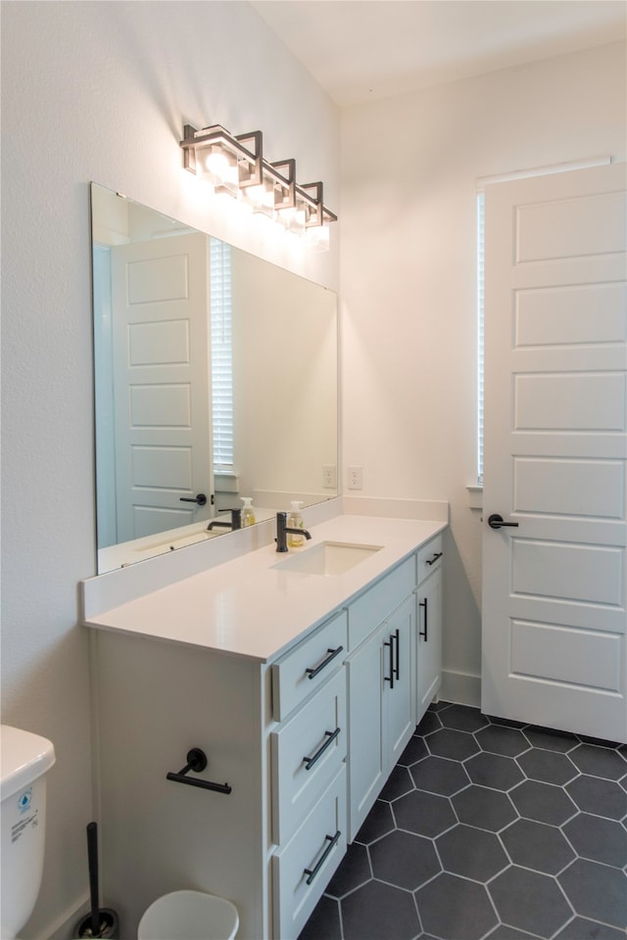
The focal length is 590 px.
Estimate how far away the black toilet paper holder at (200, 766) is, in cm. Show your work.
Edge pixels: (166, 774), (232, 791)
True size ≈ 15.1 cm
Size in the image = √((232 - 166)² + (791 - 774)²) = 68 px
Depth = focal length × true size / size in the image = 590 × 15.1 / 68 = 131.0 cm
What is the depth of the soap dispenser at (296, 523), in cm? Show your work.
Edge pixels: (296, 501), (296, 548)
True size ≈ 17.9 cm
Size in the image = 548 - 501 = 47 px
Depth = focal length × true size / size in the image = 590 × 17.9 / 47 = 224.7 cm
